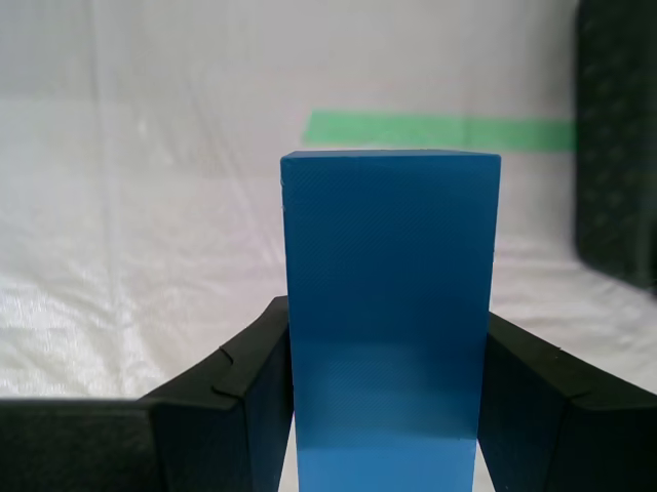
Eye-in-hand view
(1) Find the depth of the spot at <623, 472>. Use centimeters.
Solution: 4.8 cm
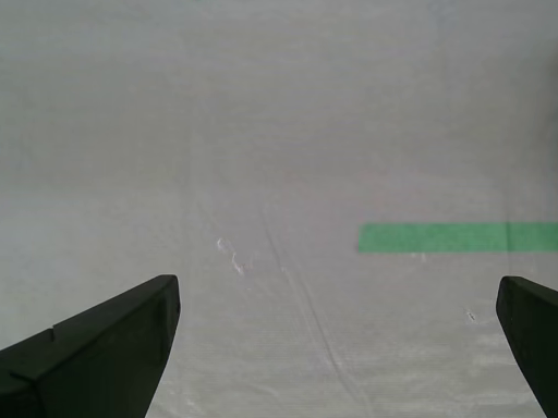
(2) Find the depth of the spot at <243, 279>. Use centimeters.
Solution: 26.9 cm
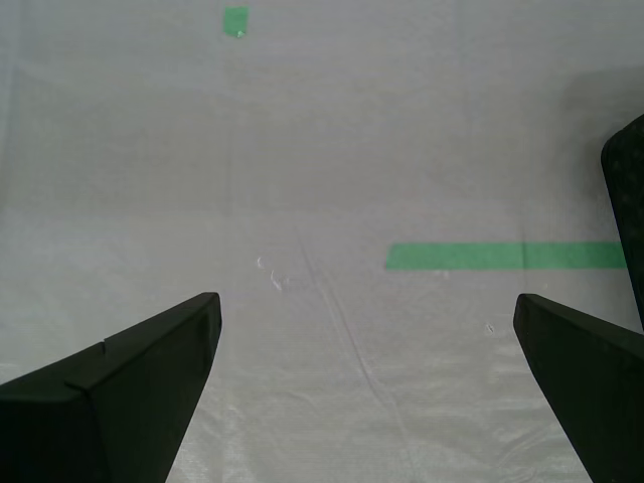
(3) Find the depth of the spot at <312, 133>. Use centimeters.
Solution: 28.9 cm
